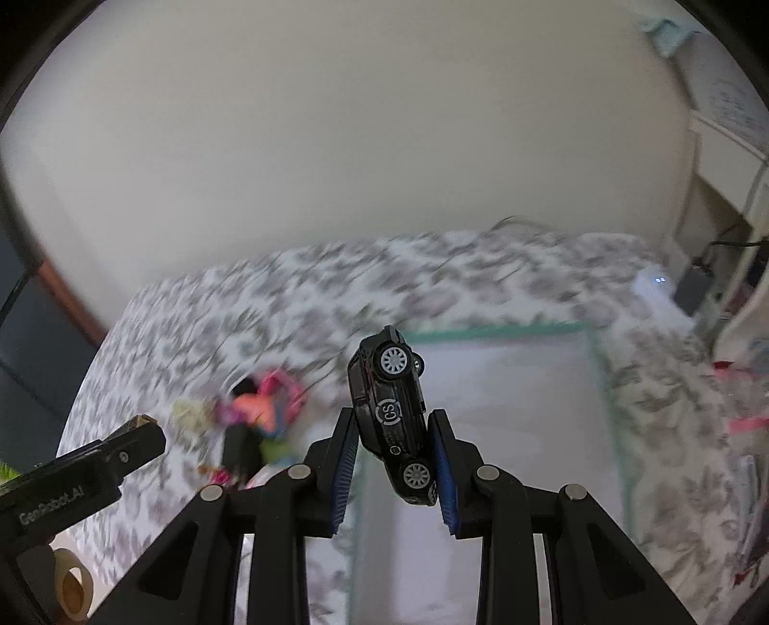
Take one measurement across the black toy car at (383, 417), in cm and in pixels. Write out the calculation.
True span ≈ 2.6 cm
Edge pixels: (356, 420), (424, 413)
Apparent span = √((424 − 356)² + (420 − 413)²) = 68 px
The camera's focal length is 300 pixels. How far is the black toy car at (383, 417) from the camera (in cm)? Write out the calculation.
Distance = focal length × true span ÷ apparent span = 300 × 2.6 ÷ 68 = 11.5 cm
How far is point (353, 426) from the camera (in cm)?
11.1
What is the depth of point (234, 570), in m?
0.050
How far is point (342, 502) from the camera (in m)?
0.077
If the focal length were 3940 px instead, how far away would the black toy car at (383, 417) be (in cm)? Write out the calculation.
Distance = focal length × true span ÷ apparent span = 3940 × 2.6 ÷ 68 = 150.6 cm
